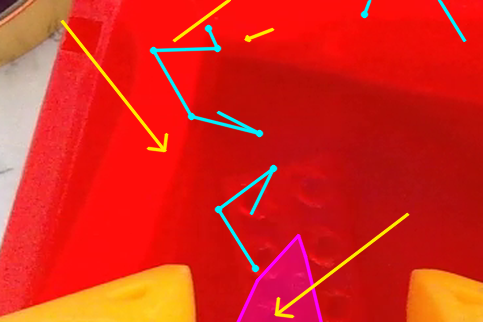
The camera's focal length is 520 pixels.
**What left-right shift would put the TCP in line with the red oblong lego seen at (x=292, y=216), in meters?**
0.003 to the left

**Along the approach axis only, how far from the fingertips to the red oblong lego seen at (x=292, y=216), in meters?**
0.063

